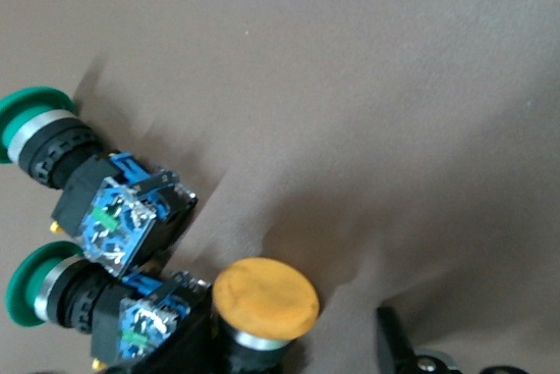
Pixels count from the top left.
Q1. Does the button near (266,302) measure less than 3 inches from side to side? Return JSON.
A1. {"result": true}

